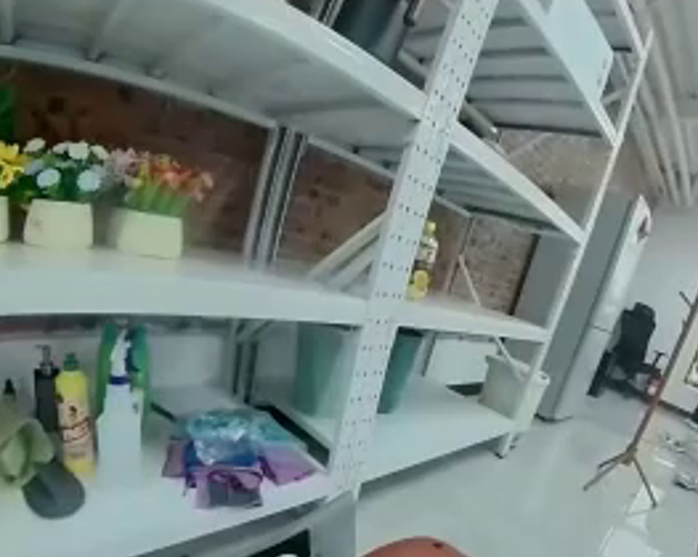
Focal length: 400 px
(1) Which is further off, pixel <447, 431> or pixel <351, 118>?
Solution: pixel <447, 431>
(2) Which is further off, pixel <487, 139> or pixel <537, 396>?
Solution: pixel <487, 139>
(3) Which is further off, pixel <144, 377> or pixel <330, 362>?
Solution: pixel <330, 362>
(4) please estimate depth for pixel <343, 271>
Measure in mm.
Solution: 1022
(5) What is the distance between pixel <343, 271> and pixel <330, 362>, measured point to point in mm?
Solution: 298
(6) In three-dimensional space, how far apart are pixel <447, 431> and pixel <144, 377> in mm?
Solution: 952
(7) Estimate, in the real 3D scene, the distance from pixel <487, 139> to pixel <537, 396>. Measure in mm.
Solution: 1252
